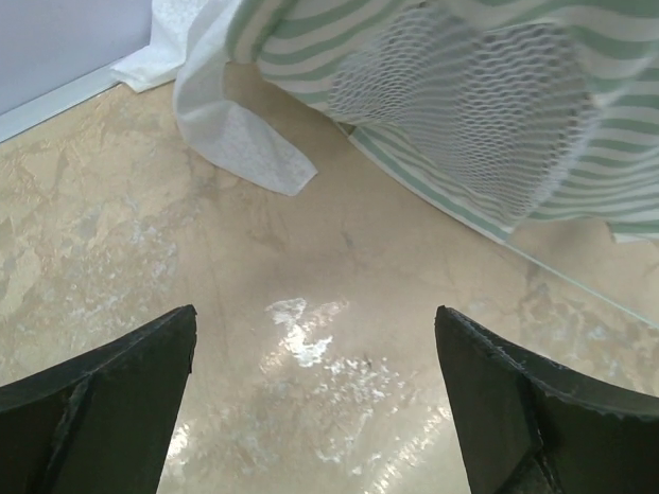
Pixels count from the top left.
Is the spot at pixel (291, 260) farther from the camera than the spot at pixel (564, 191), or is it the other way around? The farther one is the spot at pixel (291, 260).
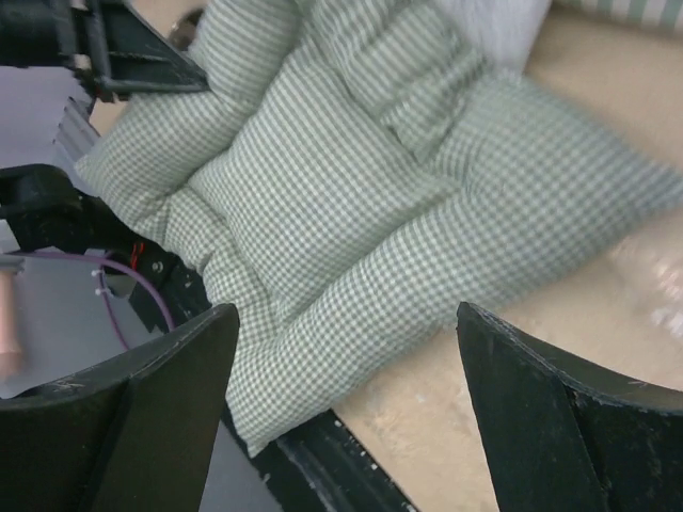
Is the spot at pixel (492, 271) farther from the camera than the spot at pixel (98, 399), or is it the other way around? The farther one is the spot at pixel (492, 271).
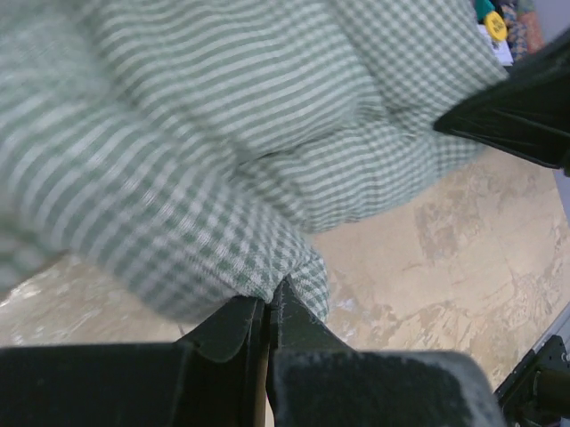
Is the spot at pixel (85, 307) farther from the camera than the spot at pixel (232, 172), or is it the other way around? The farther one is the spot at pixel (85, 307).
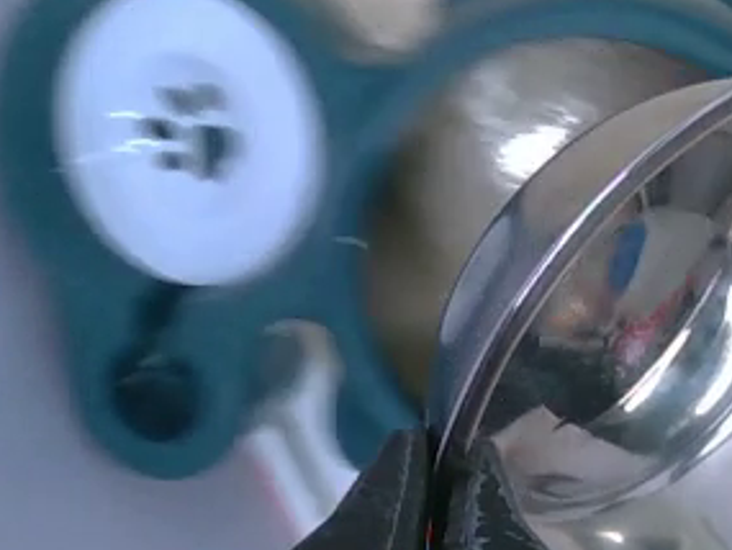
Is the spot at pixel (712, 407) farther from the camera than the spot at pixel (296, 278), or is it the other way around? The farther one is the spot at pixel (296, 278).
